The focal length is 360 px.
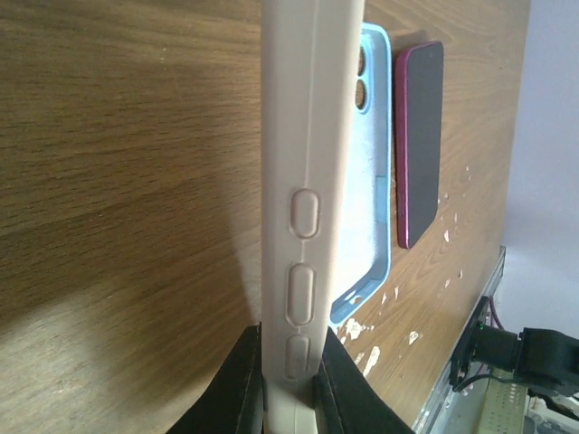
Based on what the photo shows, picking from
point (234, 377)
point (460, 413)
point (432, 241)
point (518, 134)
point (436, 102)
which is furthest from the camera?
point (518, 134)

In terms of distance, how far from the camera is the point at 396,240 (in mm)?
274

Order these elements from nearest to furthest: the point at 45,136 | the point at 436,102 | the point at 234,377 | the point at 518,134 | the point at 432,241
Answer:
1. the point at 234,377
2. the point at 45,136
3. the point at 436,102
4. the point at 432,241
5. the point at 518,134

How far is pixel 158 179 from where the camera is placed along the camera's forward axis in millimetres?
109

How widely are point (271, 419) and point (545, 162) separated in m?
0.82

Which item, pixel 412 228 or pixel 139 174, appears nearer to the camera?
pixel 139 174

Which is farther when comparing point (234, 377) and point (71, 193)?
point (71, 193)

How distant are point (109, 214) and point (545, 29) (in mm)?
816

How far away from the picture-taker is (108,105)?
9.4cm

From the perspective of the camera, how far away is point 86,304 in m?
0.10

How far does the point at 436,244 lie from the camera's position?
361 mm

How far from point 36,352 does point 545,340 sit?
0.63 meters

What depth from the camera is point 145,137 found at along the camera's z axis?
0.341 feet

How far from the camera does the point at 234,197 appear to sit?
0.444 ft

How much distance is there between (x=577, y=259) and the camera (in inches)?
28.41

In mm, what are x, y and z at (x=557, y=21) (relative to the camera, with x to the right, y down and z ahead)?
(476, -352, 621)

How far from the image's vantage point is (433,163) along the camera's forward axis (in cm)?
28.7

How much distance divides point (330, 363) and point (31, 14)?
0.327ft

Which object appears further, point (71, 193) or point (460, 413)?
point (460, 413)

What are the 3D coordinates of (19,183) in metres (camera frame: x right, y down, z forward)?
(-0.063, -0.009, 0.082)

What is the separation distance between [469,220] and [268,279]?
478 mm

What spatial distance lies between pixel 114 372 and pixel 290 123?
0.10m

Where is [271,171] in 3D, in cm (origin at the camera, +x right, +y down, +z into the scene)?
(-0.2, -0.7, 5.3)
